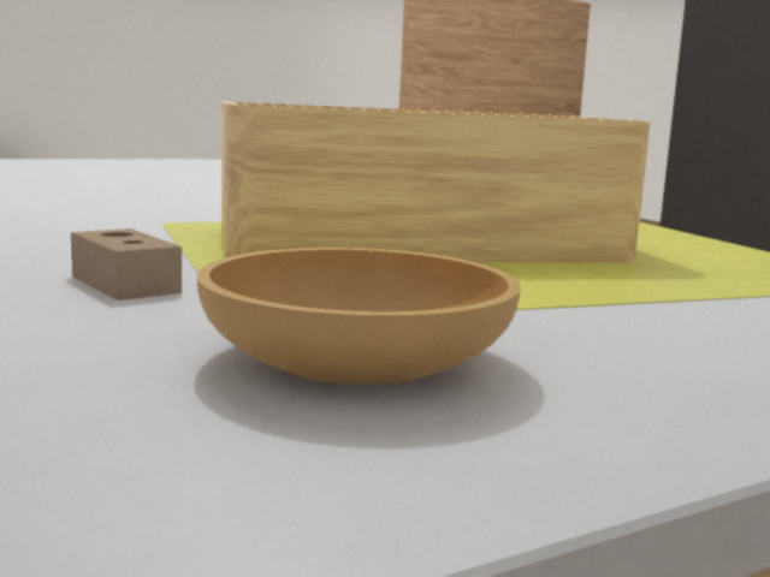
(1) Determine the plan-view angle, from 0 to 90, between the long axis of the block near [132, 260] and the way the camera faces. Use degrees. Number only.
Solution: 39
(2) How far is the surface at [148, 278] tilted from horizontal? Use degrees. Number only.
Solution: 90
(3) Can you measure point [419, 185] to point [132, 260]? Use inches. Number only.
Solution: 7.4
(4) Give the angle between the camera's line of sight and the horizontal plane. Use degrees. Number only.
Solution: 12
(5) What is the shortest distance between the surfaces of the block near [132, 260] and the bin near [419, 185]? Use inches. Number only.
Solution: 2.5
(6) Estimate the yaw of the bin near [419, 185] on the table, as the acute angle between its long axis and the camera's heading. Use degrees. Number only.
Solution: 78
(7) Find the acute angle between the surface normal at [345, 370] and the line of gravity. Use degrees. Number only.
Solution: 39
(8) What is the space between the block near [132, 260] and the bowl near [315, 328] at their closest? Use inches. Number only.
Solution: 3.0
